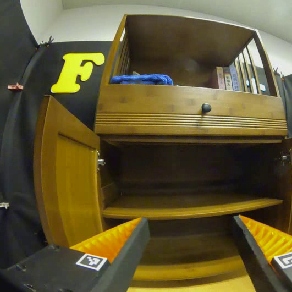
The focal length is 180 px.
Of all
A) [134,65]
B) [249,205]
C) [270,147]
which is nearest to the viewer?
[249,205]

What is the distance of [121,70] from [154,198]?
591 mm

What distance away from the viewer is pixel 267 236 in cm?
8.0

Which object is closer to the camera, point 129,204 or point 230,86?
point 129,204

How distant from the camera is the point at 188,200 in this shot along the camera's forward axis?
58.2cm

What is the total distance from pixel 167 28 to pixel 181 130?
0.589 meters

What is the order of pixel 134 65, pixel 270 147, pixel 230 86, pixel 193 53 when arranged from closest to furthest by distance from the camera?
1. pixel 270 147
2. pixel 230 86
3. pixel 193 53
4. pixel 134 65

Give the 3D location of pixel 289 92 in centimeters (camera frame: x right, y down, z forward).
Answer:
(119.4, -52.4, 105.7)

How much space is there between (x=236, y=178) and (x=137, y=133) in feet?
1.842

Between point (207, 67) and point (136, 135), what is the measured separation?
0.714 meters

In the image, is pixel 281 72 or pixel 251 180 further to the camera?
pixel 281 72

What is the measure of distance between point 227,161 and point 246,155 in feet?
0.348

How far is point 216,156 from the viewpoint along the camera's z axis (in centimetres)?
74.2

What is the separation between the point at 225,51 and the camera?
72.1 cm

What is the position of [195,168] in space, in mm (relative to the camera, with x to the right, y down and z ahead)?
(214, 117, 743)

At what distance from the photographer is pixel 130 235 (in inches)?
4.43

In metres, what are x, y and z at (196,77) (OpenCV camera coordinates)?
(0.252, -0.416, 0.839)

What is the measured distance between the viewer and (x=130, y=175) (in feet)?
2.488

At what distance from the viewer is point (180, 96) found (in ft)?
1.457

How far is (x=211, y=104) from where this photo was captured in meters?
0.435

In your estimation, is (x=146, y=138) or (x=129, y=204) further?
(x=129, y=204)

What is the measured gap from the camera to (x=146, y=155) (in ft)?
2.508

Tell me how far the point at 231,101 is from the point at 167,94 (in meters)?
0.184
